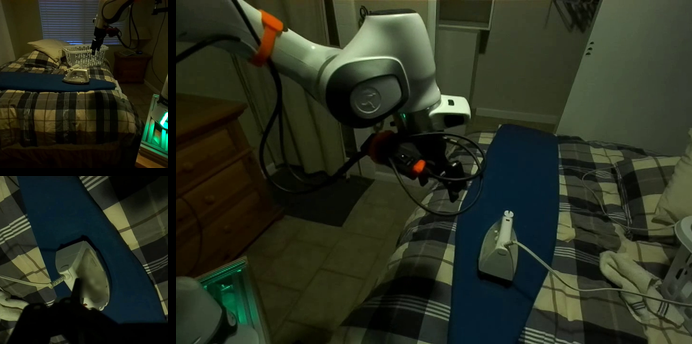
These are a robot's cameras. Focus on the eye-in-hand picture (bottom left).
How far is the spot at <138, 251> located from the spot at <4, 230>?
(A) 9.0 inches
(B) 16.0 inches
(B)
Next: the spot at <65, 293> or the iron located at <70, 256>, which is closer to the camera?
(A) the spot at <65, 293>
(B) the iron located at <70, 256>
(B)
the depth at the spot at <138, 251>?
(A) 19.3 inches
(B) 11.1 inches
(A)
Estimate the distance that separates the spot at <1, 234> and the iron located at <70, 256>.
(A) 1.9 inches
(B) 5.8 inches
(C) 3.3 inches
(D) 10.2 inches
(D)
